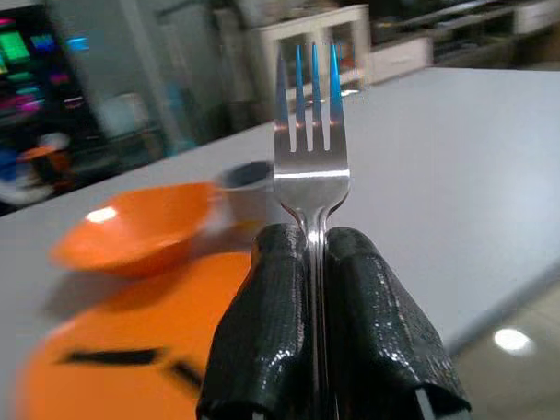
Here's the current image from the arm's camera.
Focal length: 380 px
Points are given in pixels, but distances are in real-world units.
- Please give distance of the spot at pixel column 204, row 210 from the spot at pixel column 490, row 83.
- 0.735m
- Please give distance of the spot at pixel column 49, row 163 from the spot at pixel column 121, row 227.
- 0.501m
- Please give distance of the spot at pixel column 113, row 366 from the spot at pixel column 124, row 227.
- 0.205m
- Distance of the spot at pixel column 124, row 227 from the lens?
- 0.473m
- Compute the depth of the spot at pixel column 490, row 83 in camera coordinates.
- 0.827m
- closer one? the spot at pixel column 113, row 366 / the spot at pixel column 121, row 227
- the spot at pixel column 113, row 366
